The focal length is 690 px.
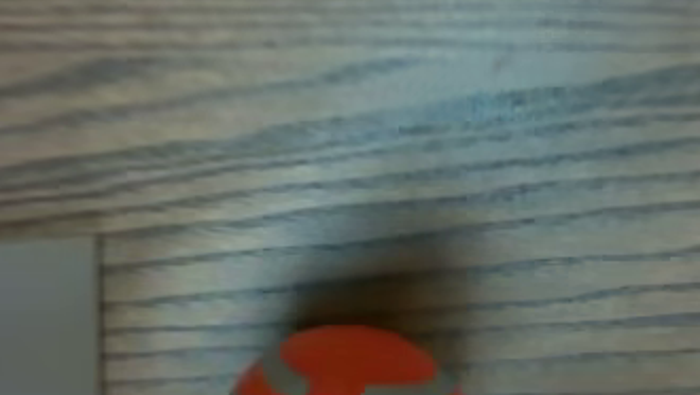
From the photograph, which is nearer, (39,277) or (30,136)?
(39,277)

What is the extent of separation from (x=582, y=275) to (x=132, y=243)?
0.403 feet

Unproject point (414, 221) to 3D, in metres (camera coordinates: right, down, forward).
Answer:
(0.018, 0.007, 0.185)

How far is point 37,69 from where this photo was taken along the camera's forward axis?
0.197 m

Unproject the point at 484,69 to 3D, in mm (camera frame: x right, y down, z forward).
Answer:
(36, -34, 185)

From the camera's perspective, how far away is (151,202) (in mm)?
193

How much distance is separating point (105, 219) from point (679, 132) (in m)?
0.158

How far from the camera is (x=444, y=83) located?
0.186 m

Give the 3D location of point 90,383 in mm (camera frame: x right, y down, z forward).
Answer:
(-68, 49, 182)

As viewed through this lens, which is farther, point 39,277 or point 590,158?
point 590,158

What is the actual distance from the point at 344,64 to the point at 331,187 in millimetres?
33

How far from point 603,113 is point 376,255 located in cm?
7.2

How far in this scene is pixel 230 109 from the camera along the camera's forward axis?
0.627 ft

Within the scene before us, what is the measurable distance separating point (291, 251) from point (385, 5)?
71 mm

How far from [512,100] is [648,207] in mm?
46

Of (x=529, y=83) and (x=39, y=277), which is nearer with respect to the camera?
(x=39, y=277)

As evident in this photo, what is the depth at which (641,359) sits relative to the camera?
178mm

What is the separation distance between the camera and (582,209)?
0.181 metres

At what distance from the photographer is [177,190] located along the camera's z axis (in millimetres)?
192

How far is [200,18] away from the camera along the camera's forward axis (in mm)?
193

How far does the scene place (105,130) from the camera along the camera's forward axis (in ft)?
0.638
